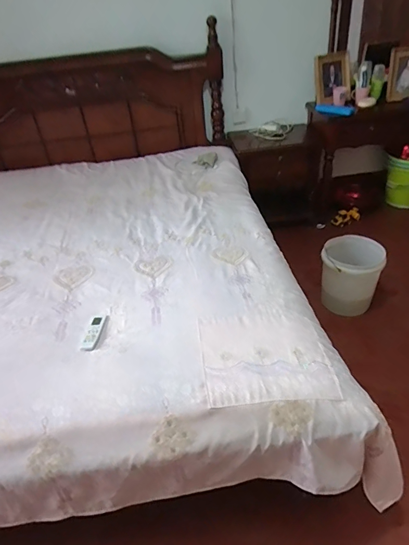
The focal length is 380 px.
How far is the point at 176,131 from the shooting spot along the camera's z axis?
7.936 feet

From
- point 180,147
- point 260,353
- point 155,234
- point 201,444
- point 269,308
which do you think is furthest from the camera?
point 180,147

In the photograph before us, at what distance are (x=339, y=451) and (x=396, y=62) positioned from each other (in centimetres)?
216.5

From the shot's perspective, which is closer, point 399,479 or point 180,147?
point 399,479

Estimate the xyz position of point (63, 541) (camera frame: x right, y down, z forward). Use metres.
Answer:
(-0.514, 0.984, 1.395)

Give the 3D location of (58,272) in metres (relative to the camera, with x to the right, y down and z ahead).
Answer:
(-0.542, 0.001, 1.414)

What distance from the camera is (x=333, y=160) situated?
2344 millimetres

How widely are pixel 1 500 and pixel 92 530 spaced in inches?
20.76

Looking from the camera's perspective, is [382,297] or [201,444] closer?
[201,444]

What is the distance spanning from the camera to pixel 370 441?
3.415ft

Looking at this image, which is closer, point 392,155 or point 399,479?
point 399,479

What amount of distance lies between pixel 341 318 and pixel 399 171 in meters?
1.268

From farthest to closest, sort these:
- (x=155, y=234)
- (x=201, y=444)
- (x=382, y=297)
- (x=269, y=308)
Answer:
(x=382, y=297) > (x=155, y=234) > (x=269, y=308) > (x=201, y=444)

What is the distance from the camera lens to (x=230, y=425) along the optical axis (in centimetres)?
98.2

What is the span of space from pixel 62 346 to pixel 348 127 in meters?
1.959

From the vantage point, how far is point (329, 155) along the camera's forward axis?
2.329 metres

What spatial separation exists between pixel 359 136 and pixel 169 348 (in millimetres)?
1853

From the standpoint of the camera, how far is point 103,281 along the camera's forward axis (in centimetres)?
141.1

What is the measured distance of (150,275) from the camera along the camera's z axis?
4.671ft

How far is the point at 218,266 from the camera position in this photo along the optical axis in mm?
1424

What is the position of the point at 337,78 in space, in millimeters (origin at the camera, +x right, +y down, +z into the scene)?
(797, -1157, 2280)

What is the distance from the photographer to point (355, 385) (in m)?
1.079

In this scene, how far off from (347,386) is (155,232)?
996 mm
